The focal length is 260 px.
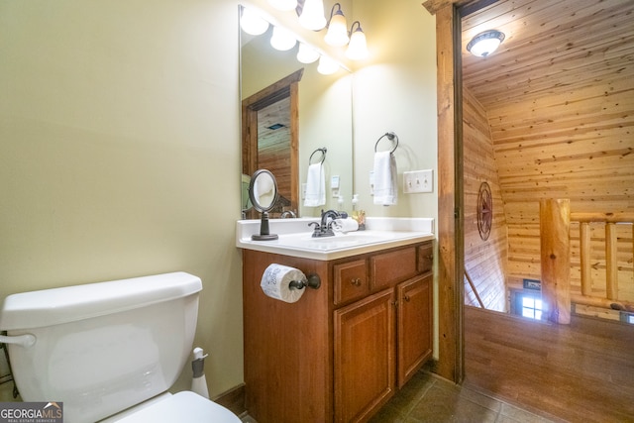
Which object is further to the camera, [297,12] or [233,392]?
[297,12]

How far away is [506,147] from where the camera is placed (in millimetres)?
3664

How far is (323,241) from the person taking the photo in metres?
1.27

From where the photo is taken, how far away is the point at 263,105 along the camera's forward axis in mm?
1430

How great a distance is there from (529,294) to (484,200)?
2178mm

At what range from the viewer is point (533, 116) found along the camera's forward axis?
3.17 meters

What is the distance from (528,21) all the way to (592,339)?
2439 millimetres

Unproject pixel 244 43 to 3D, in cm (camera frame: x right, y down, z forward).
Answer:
(-37, -85, 132)

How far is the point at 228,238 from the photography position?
4.06 ft

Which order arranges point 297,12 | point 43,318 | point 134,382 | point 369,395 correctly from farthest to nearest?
point 297,12 > point 369,395 > point 134,382 > point 43,318

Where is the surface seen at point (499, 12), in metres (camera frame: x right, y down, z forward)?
(1.38, -1.50, 1.98)

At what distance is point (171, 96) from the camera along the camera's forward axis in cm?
108

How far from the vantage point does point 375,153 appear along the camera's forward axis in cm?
178

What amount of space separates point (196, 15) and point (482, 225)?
151 inches

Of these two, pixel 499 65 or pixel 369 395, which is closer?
pixel 369 395

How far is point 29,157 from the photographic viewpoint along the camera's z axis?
79 cm

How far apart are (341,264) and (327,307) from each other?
16cm

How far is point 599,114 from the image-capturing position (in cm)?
284

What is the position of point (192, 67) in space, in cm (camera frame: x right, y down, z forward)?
(-54, -62, 114)

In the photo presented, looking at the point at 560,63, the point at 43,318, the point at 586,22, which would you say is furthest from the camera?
the point at 560,63

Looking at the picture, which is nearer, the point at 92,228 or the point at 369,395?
the point at 92,228

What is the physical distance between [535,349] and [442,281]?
0.98 m

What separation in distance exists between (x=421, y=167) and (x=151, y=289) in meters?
1.48
